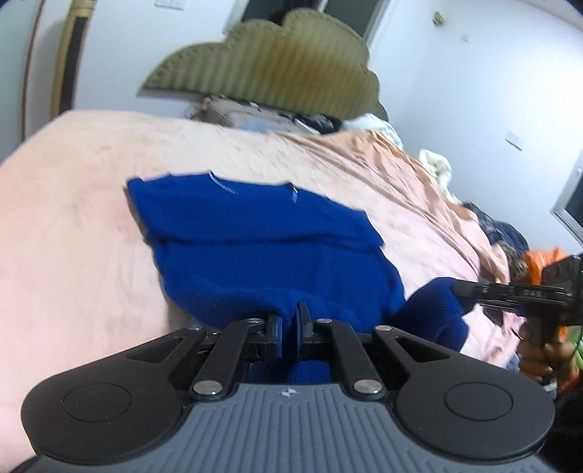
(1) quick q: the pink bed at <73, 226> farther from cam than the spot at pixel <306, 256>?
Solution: nope
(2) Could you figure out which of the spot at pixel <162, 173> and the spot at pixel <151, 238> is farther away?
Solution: The farther one is the spot at pixel <162, 173>.
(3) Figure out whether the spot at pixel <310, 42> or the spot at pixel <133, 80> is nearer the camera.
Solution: Going with the spot at pixel <133, 80>.
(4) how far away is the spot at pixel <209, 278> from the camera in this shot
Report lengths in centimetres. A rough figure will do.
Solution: I'd say 31 cm.
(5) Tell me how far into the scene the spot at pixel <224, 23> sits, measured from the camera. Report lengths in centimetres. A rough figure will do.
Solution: 113 cm.
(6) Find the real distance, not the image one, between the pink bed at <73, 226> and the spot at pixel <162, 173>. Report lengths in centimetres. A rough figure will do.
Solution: Close to 22 cm.
